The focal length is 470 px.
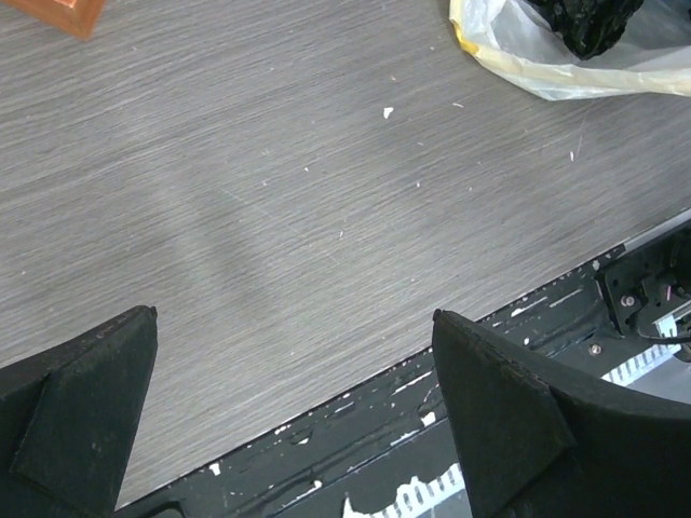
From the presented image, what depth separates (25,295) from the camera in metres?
0.29

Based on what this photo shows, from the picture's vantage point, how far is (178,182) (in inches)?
12.75

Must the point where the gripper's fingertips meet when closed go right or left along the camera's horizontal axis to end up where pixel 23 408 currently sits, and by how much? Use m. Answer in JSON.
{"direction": "left", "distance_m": 0.037}

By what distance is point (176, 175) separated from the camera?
32.3 centimetres

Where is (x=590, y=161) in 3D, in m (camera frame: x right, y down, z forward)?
(0.225, -0.090, 0.453)

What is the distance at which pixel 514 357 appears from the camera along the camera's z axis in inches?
4.05

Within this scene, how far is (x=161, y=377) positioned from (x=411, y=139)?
0.27 meters

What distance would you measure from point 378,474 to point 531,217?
259mm

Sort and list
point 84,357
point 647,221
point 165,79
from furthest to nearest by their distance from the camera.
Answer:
point 647,221 → point 165,79 → point 84,357

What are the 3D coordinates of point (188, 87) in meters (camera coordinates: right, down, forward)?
(-0.113, -0.122, 0.324)

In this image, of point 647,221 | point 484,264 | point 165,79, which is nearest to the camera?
point 165,79

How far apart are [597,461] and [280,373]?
0.994 ft

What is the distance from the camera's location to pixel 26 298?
291 mm

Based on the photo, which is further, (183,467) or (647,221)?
(647,221)

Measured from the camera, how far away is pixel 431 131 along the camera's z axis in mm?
394

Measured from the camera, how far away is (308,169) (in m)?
0.36

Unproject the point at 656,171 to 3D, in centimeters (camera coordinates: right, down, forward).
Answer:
(30.2, -8.6, 48.3)

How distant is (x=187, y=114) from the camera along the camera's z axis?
0.32 metres

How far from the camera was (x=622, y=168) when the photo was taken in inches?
18.41

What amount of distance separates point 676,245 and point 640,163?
0.280ft

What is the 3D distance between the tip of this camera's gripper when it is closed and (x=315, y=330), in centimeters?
21.9

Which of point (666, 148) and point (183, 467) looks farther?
point (666, 148)

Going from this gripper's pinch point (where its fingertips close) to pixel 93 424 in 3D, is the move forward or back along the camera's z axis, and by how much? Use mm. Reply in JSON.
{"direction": "back", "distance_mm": 50}

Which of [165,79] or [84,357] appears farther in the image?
[165,79]

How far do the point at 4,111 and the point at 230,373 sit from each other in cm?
23.5

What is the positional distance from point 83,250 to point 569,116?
1.394 feet

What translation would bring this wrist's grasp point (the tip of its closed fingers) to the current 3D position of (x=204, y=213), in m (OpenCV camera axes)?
(-0.086, -0.052, 0.182)
